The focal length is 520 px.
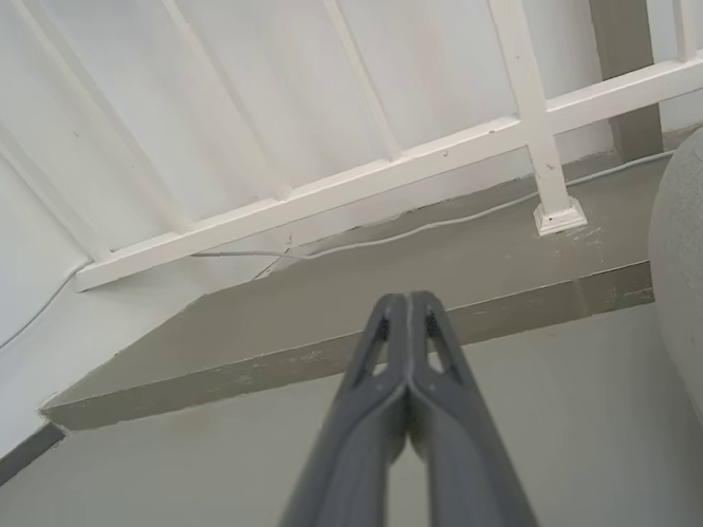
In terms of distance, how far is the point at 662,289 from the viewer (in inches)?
17.04

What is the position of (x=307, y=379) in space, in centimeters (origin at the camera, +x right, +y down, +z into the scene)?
(-6.8, 18.9, 84.1)

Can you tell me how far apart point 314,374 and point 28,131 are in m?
0.611

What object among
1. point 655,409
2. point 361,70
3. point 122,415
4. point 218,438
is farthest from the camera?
point 122,415

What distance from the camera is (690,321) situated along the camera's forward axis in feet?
1.160

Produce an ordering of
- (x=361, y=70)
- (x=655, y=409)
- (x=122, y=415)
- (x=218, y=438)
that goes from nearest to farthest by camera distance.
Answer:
(x=655, y=409) < (x=361, y=70) < (x=218, y=438) < (x=122, y=415)

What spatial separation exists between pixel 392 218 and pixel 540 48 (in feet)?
1.321

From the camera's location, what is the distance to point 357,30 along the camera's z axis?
887mm

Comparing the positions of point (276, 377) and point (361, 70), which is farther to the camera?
point (276, 377)

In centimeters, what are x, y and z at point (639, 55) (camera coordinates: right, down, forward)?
(45.2, -32.7, 77.2)

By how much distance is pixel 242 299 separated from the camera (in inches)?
39.89

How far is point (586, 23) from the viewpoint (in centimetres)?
82.9

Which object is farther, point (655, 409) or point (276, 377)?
point (276, 377)

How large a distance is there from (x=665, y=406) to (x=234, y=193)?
869mm

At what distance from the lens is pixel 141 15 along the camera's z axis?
0.924 metres

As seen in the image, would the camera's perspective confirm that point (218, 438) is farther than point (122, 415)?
No

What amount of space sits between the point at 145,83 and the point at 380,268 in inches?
21.71

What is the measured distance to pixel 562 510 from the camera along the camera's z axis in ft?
1.655

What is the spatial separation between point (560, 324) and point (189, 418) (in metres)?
0.632

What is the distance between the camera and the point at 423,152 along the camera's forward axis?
28.88 inches

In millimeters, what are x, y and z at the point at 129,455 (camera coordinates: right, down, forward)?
(-372, 326, 896)

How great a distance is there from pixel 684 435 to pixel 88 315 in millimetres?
979

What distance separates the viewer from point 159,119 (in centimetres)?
100.2
